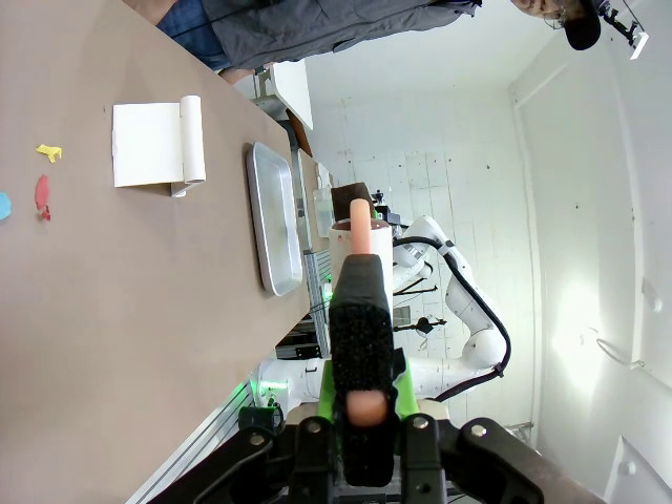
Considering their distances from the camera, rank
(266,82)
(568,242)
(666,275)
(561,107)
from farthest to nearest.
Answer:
(568,242) > (561,107) > (666,275) > (266,82)

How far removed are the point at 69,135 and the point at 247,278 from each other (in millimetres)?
487

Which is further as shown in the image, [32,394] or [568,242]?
[568,242]

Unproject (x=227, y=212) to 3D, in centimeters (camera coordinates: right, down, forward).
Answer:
(-20.5, -8.5, 69.8)

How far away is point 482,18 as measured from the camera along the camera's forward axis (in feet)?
7.08

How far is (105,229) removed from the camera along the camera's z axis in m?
0.36

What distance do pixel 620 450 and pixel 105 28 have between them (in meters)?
3.40

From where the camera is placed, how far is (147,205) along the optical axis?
44.7cm

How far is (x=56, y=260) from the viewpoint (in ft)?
0.95

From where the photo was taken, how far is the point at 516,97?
131.33 inches

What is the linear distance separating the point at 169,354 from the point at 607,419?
315.9 cm

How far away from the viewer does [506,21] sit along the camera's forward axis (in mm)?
2160

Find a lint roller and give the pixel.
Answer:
[358,226]

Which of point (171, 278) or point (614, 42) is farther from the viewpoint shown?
point (614, 42)

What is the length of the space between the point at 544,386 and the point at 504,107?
2990mm

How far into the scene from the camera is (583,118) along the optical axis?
2.27 metres

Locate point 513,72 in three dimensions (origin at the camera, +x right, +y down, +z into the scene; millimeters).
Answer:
(1668, -1729, 3017)

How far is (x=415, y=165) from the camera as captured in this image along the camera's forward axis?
3714 mm
